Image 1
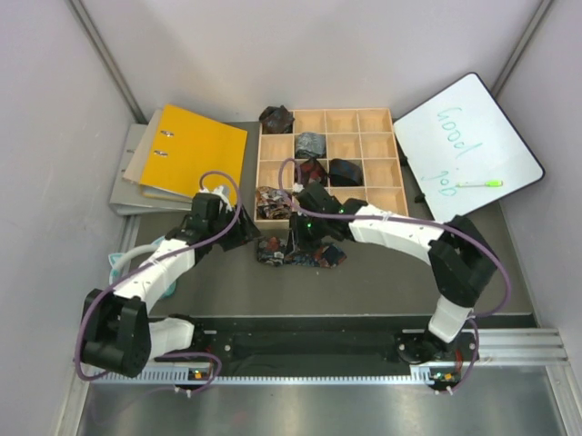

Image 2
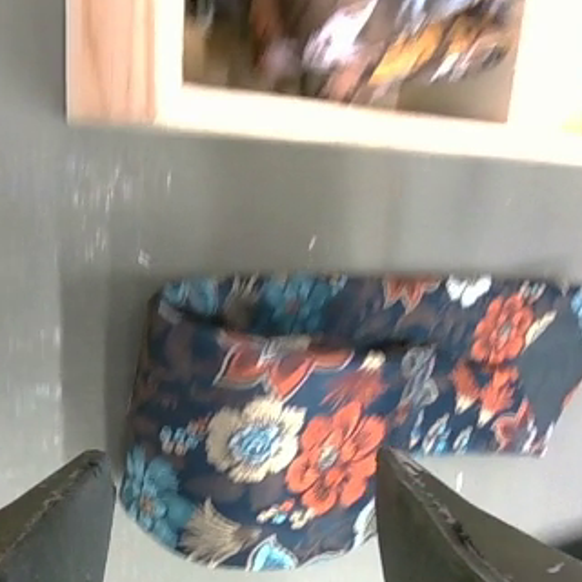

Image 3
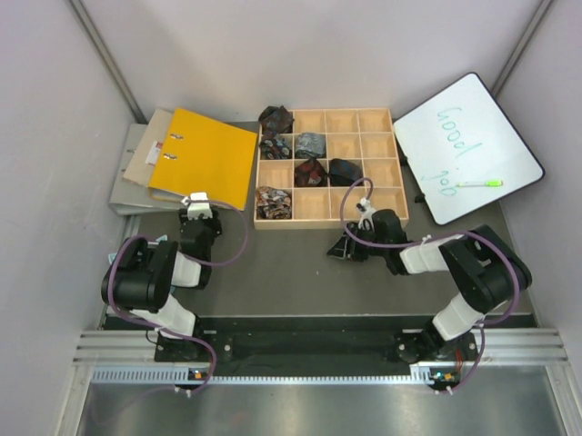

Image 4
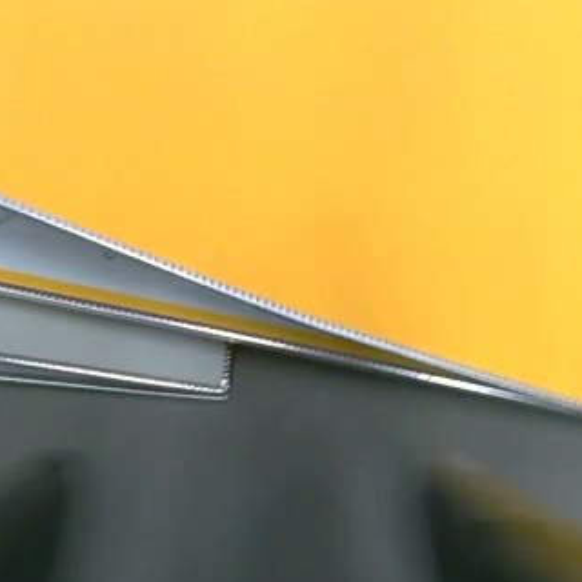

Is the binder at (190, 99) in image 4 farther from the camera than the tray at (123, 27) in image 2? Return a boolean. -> true
